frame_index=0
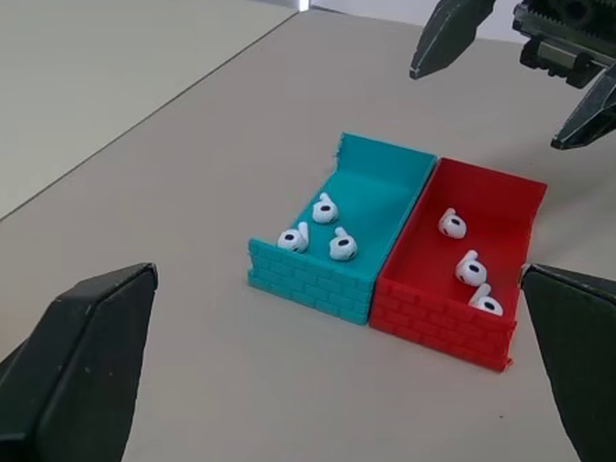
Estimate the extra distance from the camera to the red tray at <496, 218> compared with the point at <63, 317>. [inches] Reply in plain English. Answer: 11.8 inches behind.
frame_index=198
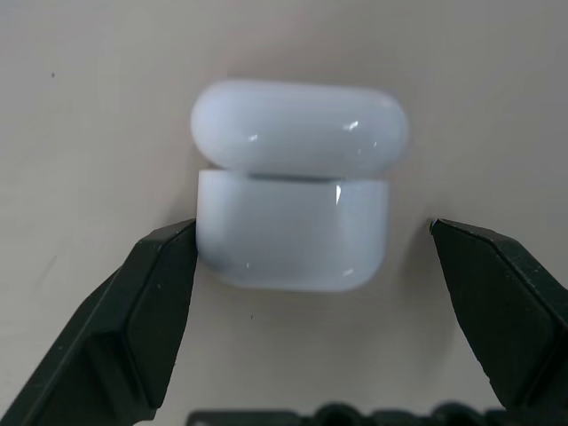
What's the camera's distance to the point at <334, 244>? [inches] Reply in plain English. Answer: Approximately 3.3 inches.
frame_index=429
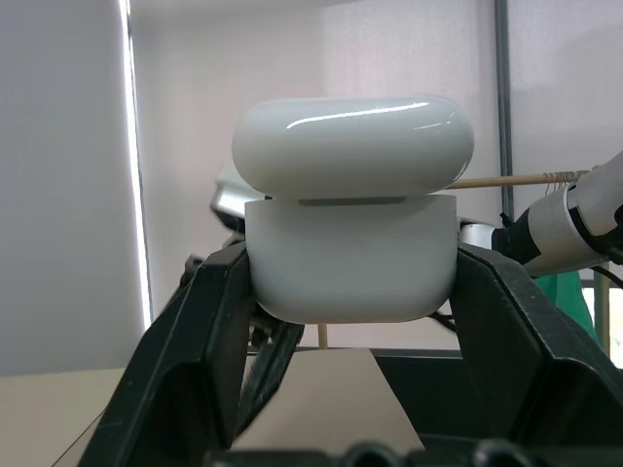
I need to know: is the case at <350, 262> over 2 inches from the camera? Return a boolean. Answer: True
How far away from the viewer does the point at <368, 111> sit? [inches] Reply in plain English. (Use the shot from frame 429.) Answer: Estimated at 2.9 inches.
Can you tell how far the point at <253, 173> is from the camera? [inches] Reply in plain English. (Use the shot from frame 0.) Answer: 15.7 inches from the camera.
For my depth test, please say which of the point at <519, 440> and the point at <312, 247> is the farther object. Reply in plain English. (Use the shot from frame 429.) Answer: The point at <312, 247> is the more distant one.
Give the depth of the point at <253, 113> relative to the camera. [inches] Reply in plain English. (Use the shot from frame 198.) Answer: 3.0 inches, roughly.
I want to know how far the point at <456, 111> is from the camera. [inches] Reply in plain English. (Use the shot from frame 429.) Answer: The point at <456, 111> sits about 3.0 inches away.
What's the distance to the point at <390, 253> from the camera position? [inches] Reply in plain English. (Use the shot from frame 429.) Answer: 3.4 inches from the camera.
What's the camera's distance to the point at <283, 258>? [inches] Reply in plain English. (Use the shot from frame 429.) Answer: 3.5 inches, roughly.
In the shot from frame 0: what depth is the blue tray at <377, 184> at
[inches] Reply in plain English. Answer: Looks like 15.3 inches.
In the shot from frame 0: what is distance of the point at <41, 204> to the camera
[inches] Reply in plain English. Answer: Close to 13.8 inches.
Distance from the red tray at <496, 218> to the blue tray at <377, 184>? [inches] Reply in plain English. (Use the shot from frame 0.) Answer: Close to 3.2 inches.
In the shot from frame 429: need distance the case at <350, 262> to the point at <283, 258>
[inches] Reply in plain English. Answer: 0.6 inches
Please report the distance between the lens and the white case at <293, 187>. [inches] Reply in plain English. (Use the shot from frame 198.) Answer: Somewhere near 3.1 inches.
